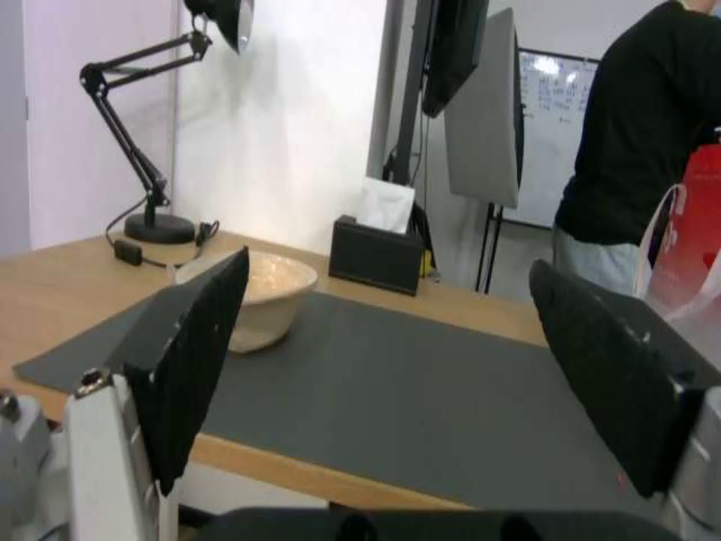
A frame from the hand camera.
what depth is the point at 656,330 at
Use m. 0.086
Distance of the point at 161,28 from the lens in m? 0.915
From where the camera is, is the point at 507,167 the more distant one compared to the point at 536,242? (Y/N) N
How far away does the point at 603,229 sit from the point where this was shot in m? 1.237
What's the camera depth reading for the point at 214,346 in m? 0.105
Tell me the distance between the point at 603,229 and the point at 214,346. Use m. 1.441
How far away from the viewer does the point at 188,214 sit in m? 1.016
